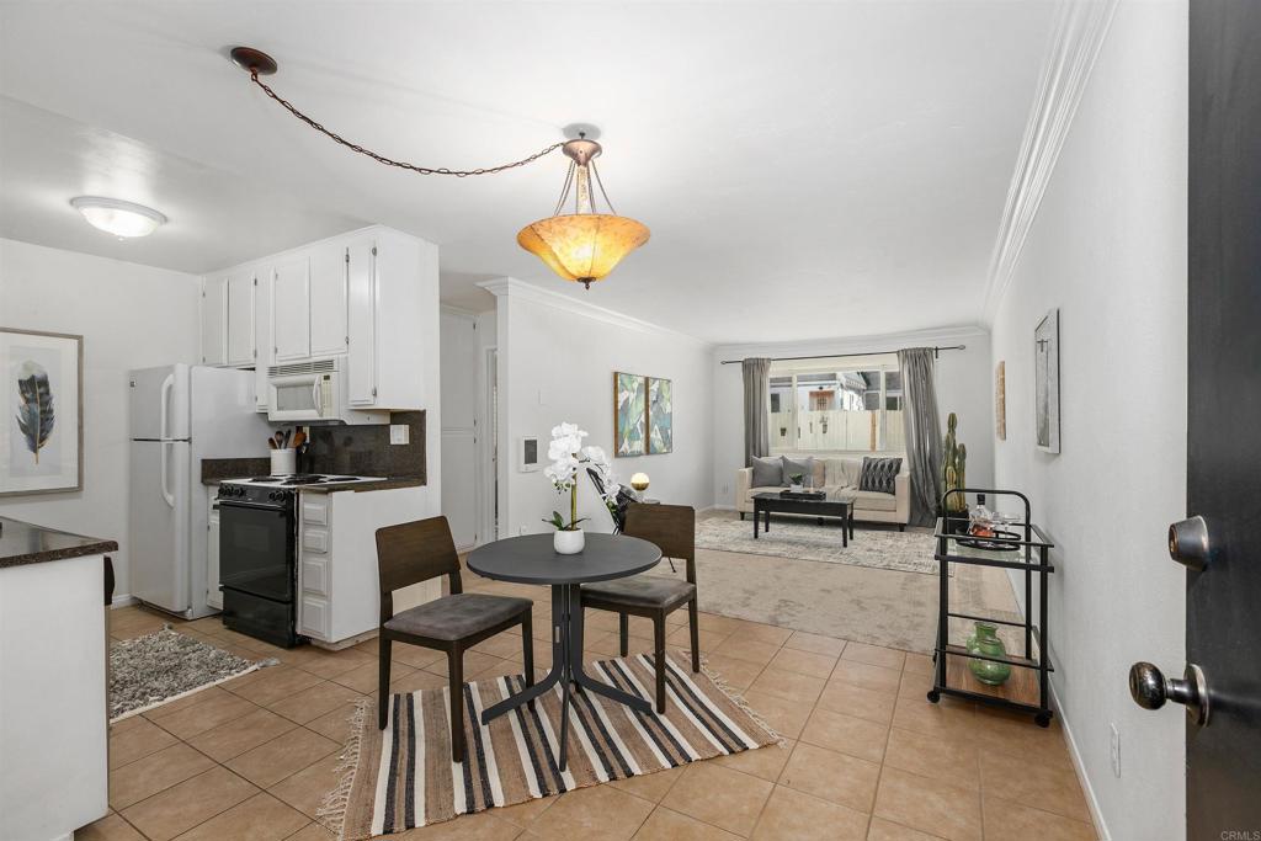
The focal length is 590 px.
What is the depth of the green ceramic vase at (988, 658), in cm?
261.3
